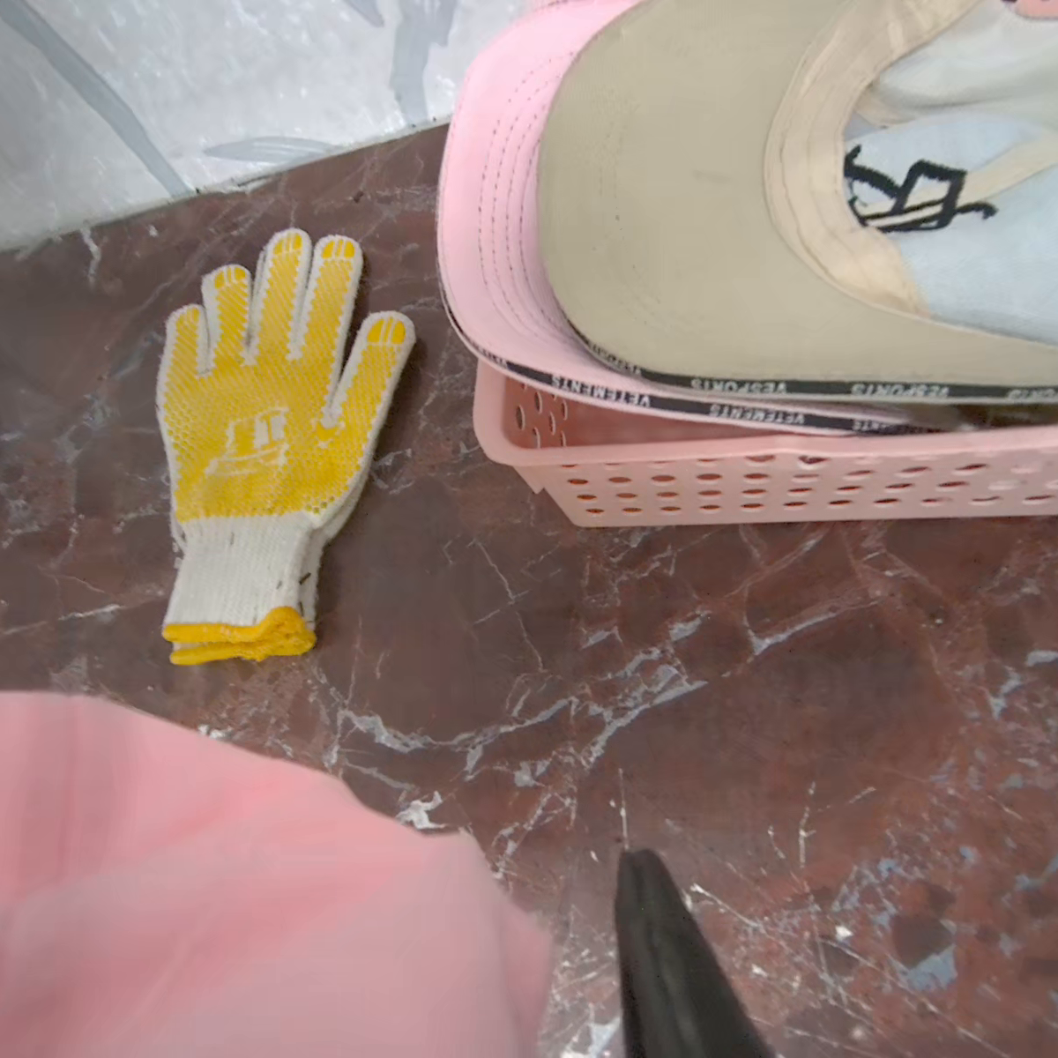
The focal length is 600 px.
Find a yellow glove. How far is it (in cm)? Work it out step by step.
Position in the image: (271, 420)
Endpoints: (181, 663), (320, 243)
Apparent size = √((320 − 181)² + (663 − 243)²) = 442 px
Real size ≈ 23.0 cm
Distance from the camera = focal length × real size ÷ apparent size = 600 × 23.0 ÷ 442 = 31.2 cm
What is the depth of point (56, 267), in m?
0.45
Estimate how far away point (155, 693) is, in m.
0.30
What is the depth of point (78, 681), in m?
0.32
